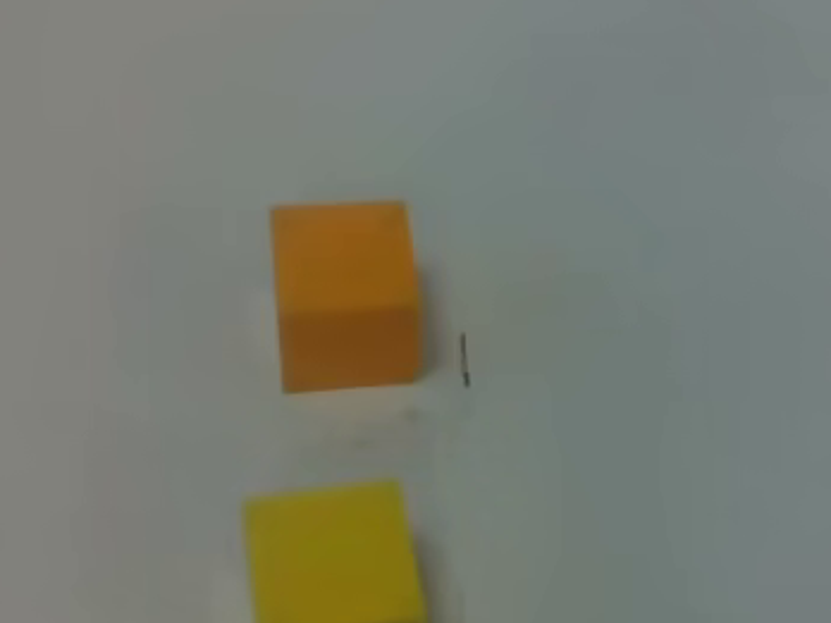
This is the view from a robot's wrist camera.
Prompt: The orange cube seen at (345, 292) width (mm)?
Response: 41 millimetres, roughly.

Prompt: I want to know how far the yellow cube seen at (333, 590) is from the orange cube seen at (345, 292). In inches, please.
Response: About 3.7 inches, straight-line.

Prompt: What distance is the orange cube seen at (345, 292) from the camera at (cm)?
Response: Estimated at 41.6 centimetres.

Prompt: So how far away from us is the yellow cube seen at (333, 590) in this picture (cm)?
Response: Estimated at 36.1 centimetres.

